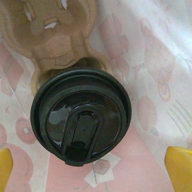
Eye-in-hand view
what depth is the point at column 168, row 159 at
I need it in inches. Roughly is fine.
Roughly 4 inches from the viewpoint.
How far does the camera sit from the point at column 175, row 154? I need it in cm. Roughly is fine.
Estimated at 9 centimetres.
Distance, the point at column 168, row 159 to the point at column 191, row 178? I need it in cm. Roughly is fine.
Around 2 centimetres.
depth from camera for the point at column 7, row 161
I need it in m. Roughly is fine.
Roughly 0.09 metres from the viewpoint.
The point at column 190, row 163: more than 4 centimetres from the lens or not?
yes
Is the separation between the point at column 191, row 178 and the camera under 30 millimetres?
no
